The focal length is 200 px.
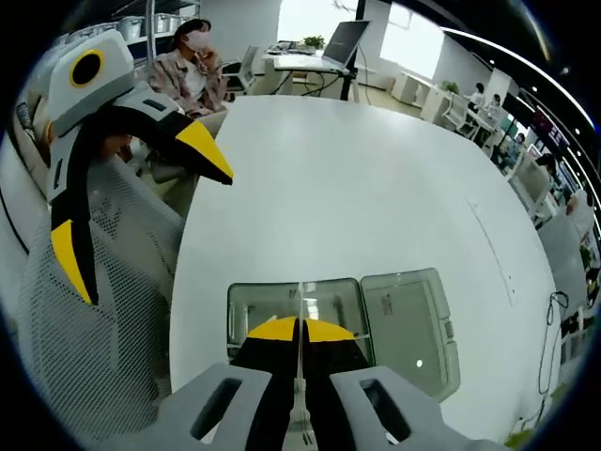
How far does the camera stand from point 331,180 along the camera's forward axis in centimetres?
31.3

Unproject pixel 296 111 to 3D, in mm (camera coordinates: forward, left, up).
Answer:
(474, 14, 323)

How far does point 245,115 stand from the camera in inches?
17.27

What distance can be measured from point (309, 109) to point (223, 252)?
0.469 m

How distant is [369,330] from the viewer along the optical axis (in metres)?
0.152

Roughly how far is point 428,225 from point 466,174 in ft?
1.177

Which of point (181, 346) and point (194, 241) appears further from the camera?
point (194, 241)

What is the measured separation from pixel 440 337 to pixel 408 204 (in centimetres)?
22.4

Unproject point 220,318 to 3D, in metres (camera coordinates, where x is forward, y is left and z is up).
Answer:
(0.179, 0.084, -0.092)

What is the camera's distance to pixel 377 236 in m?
0.259

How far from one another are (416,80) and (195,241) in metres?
4.695

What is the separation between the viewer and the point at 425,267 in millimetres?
238

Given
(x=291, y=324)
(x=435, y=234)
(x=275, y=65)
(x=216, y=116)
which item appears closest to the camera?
(x=291, y=324)

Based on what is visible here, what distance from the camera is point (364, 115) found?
522 millimetres

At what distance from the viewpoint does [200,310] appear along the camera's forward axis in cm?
18.0

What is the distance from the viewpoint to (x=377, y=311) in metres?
0.171

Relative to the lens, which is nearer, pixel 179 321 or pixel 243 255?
pixel 179 321

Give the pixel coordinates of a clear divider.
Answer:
(300, 293)
